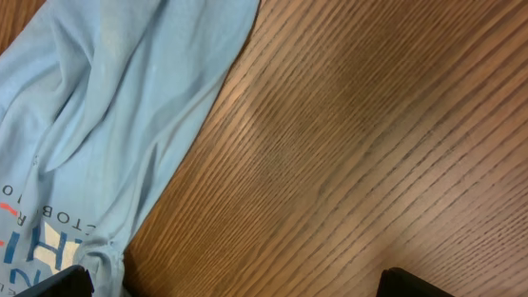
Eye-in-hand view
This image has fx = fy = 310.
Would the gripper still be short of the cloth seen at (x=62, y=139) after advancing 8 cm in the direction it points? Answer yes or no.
Yes.
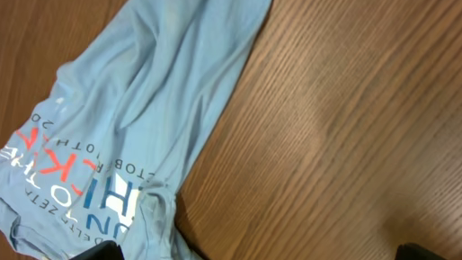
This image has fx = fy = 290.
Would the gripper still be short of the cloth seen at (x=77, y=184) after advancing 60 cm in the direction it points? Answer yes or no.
No.
